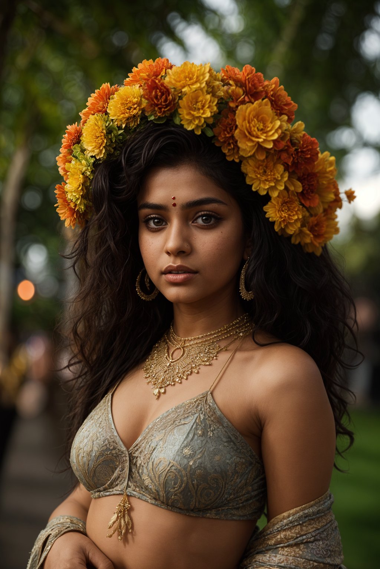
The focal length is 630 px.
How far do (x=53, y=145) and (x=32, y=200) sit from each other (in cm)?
927

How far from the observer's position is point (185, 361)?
2.29 m

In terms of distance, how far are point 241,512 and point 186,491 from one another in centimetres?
22

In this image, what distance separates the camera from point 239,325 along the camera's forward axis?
231cm

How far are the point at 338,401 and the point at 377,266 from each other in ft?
71.5

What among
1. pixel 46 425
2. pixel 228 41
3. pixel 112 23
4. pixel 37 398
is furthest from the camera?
pixel 37 398

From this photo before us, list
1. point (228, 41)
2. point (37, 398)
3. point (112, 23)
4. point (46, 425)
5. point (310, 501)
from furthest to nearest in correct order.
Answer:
1. point (37, 398)
2. point (46, 425)
3. point (228, 41)
4. point (112, 23)
5. point (310, 501)

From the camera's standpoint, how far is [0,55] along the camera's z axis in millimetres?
3828

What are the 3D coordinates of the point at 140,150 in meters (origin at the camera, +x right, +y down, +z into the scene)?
(-0.17, -0.47, 2.22)

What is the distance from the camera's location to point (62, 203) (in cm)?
242

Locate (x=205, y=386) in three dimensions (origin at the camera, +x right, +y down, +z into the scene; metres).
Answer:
(0.05, 0.34, 2.14)

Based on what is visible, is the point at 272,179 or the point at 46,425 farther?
the point at 46,425

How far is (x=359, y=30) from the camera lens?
21.6 feet

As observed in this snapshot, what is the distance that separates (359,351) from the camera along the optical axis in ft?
7.46

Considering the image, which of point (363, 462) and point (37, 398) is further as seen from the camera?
point (37, 398)

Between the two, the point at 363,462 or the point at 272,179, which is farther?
the point at 363,462

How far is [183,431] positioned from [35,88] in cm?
425

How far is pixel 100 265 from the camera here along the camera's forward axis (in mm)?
2490

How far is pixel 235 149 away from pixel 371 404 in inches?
644

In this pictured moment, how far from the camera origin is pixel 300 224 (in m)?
2.19

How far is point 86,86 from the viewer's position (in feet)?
23.3

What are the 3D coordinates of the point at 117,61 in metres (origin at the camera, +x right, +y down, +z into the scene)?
(-0.57, -1.75, 4.96)

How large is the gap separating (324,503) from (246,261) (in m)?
0.85
